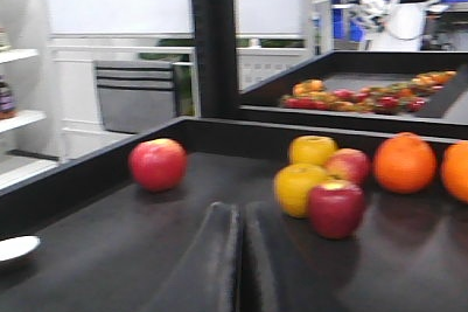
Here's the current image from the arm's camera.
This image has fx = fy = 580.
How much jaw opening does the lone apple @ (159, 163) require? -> My estimate is 9.7 centimeters.
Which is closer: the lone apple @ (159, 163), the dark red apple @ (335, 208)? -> The dark red apple is nearer the lens.
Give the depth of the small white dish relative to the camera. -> 76.1 centimeters from the camera.
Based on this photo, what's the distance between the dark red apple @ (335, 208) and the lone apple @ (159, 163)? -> About 33.9 centimeters.
